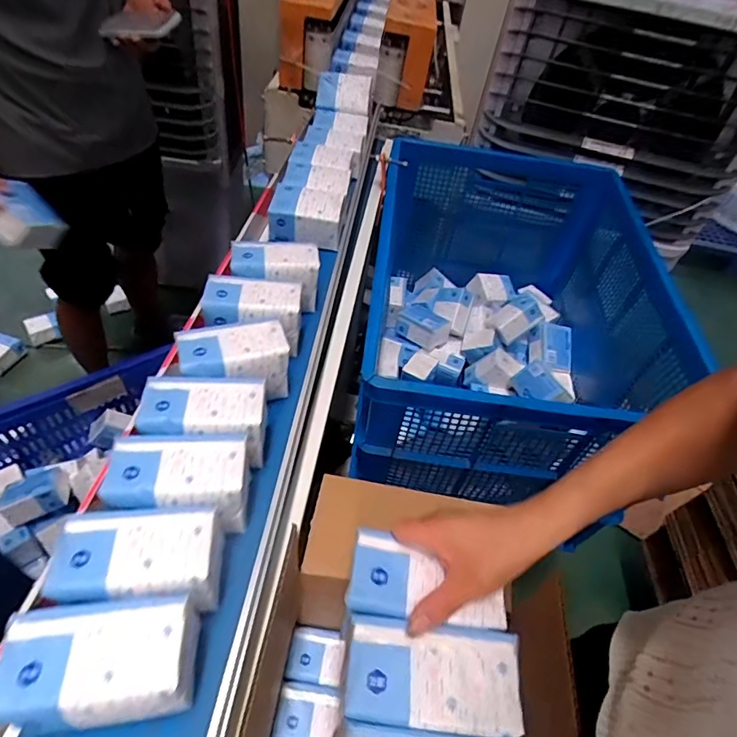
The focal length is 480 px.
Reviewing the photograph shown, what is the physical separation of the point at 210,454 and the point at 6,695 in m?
0.207

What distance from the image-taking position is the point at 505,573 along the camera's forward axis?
359 millimetres

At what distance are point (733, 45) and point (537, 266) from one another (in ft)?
1.966

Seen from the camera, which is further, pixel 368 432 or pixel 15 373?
pixel 15 373

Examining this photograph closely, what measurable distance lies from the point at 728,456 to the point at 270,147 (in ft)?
3.564

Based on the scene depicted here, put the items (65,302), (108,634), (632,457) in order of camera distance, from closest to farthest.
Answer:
(108,634) < (632,457) < (65,302)

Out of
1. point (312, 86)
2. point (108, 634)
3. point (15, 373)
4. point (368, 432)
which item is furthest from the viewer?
point (15, 373)

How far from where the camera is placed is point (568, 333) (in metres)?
1.199

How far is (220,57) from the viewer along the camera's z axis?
4.082 feet

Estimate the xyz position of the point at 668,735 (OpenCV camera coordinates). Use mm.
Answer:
(177, 217, 291)

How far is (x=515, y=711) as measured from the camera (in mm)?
319

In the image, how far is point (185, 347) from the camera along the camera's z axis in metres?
0.522

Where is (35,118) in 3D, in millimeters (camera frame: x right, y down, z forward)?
(-594, -447, 842)

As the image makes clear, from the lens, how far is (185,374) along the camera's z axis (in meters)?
0.506

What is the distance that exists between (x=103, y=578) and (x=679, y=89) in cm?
123.4

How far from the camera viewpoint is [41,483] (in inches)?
41.55

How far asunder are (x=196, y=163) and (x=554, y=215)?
1.006 meters

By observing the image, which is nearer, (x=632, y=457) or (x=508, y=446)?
(x=632, y=457)

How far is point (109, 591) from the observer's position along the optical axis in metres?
0.362

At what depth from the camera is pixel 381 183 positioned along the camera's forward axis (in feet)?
3.142

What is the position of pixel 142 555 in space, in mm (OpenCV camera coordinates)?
(-178, 147, 379)

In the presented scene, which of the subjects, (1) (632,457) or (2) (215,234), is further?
(2) (215,234)

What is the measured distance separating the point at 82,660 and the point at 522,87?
1252 millimetres
